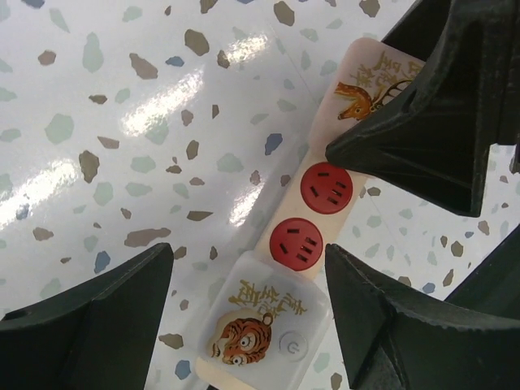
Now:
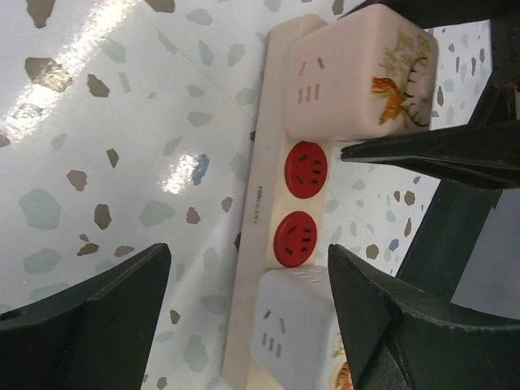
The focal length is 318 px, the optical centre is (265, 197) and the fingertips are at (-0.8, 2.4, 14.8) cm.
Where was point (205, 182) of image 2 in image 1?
[274, 155]
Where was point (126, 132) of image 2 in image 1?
[230, 97]
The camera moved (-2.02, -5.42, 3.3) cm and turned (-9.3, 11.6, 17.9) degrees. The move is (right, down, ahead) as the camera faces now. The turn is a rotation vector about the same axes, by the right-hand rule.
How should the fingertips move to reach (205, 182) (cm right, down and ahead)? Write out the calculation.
In image 1: (274, 155)
Lens distortion: small
With the camera's turn undone = (274, 155) rotated by (9.3, -11.6, -17.9) degrees = (187, 110)
Disparity in y = 110 - 182 = -72 px
Pixels from centre = 110 - 197 = -87 px
Depth = (focal length * move down - pixels from centre * move ahead) / disparity = (318 * (-5.42) - (-87) * 3.3) / (-72) = (-1723.56 - (-287.1)) / (-72) = -1436.46 / (-72) = 20.0 cm
Right of the camera = (x - centre x) * depth / focal length = (205 - 265) * 20.0 / 318 = -3.8 cm
Down from the camera = (y - centre y) * depth / focal length = (182 - 197) * 20.0 / 318 = -0.9 cm
Offset = (right, down, depth) - fingertips = (-3.8, -0.9, 20.0) - (-0.8, 2.4, 14.8) = (-3.0, -3.3, 5.2) cm
Would the fingertips close on that exact spot? no
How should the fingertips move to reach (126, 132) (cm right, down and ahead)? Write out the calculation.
In image 1: (230, 97)
Lens distortion: small
With the camera's turn undone = (230, 97) rotated by (9.3, -11.6, -17.9) degrees = (116, 59)
Disparity in y = 59 - 132 = -73 px
Pixels from centre = 59 - 197 = -138 px
Depth = (focal length * move down - pixels from centre * move ahead) / disparity = (318 * (-5.42) - (-138) * 3.3) / (-73) = (-1723.56 - (-455.4)) / (-73) = -1268.16 / (-73) = 17.4 cm
Right of the camera = (x - centre x) * depth / focal length = (126 - 265) * 17.4 / 318 = -7.6 cm
Down from the camera = (y - centre y) * depth / focal length = (132 - 197) * 17.4 / 318 = -3.6 cm
Offset = (right, down, depth) - fingertips = (-7.6, -3.6, 17.4) - (-0.8, 2.4, 14.8) = (-6.8, -6.0, 2.6) cm
Would the fingertips close on that exact spot? no
